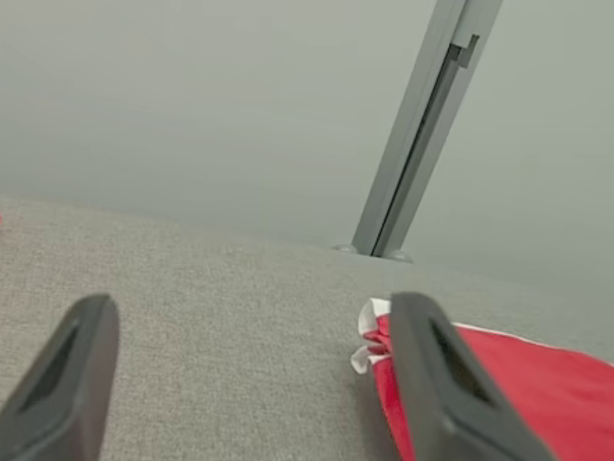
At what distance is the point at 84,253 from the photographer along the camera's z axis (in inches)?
15.15

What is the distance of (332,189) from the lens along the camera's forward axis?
778 mm

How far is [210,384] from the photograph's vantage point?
0.30 m

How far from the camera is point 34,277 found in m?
0.35

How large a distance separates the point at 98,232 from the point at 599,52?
58.6cm

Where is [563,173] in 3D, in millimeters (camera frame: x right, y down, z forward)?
(292, -64, 820)

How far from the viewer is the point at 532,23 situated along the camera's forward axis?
2.399ft

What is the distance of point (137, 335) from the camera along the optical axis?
32.3cm

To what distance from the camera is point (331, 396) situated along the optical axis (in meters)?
0.32

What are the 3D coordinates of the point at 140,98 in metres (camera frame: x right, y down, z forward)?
(-0.169, -0.131, 0.691)

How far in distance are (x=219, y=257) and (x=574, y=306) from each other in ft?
0.87

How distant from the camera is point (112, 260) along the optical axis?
1.271 feet

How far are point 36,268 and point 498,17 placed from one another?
551mm

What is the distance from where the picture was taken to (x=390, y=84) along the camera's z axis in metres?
0.73

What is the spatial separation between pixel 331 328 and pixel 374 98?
0.41 metres

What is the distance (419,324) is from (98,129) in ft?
2.14

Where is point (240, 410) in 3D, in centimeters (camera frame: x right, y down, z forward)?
(-2.9, 7.6, 29.5)

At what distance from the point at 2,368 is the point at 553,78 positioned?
0.66m
